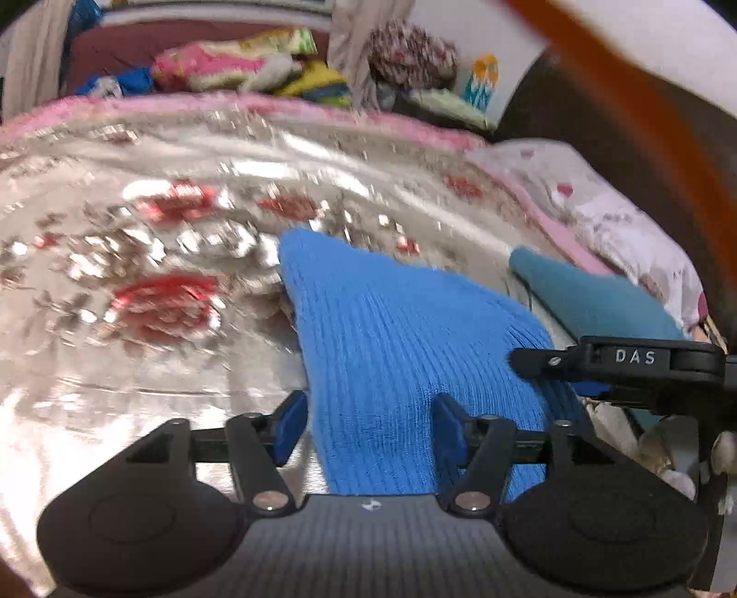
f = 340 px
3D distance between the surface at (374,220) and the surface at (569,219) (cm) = 45.7
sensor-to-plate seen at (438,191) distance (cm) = no plate visible
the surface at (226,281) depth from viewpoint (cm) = 25.4
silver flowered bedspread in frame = yes
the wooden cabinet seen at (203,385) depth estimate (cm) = not in the image
